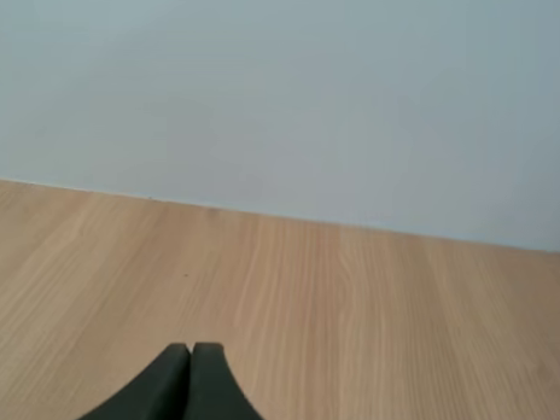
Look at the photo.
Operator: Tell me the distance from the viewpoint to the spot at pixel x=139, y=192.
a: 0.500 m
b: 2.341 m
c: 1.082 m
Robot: a: 0.500 m
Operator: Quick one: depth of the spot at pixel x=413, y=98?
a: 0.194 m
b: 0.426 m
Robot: b: 0.426 m
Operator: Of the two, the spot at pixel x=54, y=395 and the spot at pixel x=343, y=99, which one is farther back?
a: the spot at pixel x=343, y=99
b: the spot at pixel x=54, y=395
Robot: a: the spot at pixel x=343, y=99
